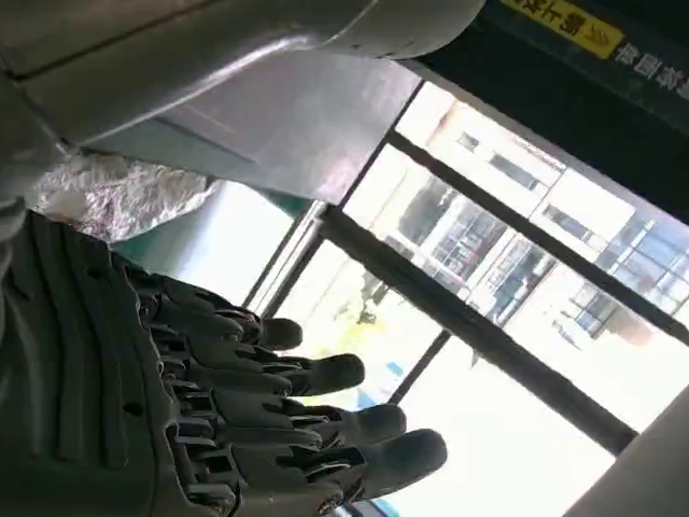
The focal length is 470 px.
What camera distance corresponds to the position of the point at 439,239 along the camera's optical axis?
110.95 inches

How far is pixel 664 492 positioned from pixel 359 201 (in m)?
2.17

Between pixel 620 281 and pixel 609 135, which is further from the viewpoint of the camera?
pixel 620 281

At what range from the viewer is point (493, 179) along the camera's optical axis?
2.73 meters

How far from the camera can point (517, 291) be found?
2.69 meters

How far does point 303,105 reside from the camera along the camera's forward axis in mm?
532

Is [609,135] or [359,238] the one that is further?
[359,238]

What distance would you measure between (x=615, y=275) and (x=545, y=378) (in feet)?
2.26

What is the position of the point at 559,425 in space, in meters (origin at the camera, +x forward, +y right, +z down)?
(2.642, 1.222, 0.953)

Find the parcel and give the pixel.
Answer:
(113, 194)

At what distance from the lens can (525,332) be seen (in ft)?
8.82

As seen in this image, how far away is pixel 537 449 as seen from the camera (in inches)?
105.31

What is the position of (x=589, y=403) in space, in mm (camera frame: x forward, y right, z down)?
(2574, 1357, 803)

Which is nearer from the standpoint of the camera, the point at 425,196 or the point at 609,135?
the point at 609,135

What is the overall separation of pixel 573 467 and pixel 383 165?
207.2cm

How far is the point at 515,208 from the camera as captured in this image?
8.842 ft

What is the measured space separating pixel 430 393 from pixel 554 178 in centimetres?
145.8

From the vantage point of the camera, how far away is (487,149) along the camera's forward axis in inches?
107.59
